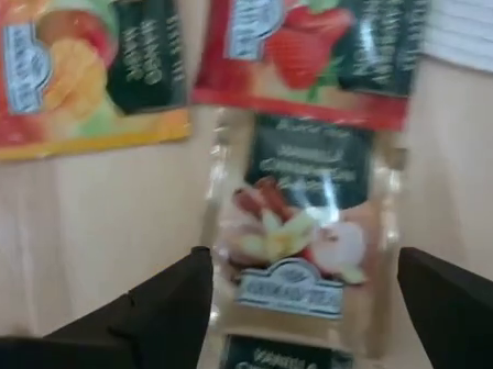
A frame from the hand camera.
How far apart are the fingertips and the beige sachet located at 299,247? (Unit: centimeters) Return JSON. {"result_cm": 0.5}
